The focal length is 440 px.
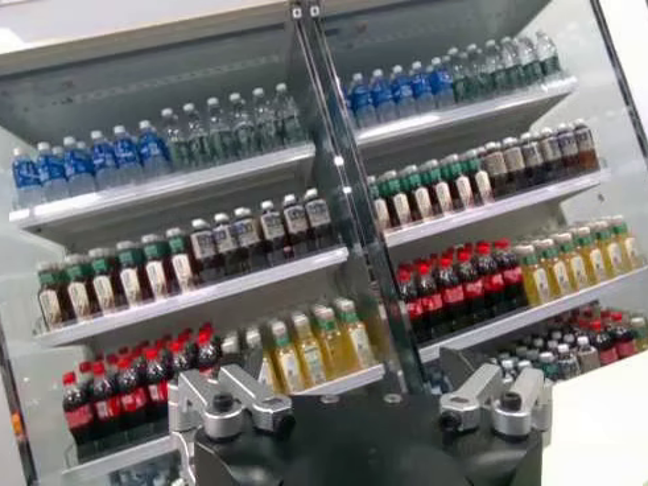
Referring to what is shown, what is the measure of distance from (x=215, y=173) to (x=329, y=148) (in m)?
0.34

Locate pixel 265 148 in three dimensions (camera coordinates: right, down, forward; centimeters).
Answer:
(-18.4, -29.7, 138.1)

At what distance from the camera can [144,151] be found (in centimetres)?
129.6

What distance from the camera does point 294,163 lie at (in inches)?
53.69

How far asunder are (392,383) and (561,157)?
3.179 feet

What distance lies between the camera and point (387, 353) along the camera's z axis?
48.37 inches

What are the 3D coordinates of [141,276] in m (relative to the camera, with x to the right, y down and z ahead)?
(-0.523, 0.097, 1.248)

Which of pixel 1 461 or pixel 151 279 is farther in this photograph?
pixel 1 461

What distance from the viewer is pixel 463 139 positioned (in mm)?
1727

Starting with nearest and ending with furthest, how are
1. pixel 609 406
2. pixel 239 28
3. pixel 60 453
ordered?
pixel 609 406 → pixel 60 453 → pixel 239 28

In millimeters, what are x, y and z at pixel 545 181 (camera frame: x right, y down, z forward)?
(765, -211, 1497)

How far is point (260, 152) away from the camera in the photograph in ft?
4.52

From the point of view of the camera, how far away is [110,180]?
1.28m

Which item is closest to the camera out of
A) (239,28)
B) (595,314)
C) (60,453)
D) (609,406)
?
(609,406)

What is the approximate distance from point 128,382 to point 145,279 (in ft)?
0.94

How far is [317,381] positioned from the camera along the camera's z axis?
125.3 cm

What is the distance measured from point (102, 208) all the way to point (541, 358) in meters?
1.41

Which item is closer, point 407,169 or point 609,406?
point 609,406

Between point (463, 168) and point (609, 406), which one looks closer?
point (609, 406)

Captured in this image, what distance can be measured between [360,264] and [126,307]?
67.9cm

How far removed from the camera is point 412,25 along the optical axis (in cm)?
152.4

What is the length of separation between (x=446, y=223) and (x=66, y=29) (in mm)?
1194

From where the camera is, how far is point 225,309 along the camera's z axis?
151.2 cm
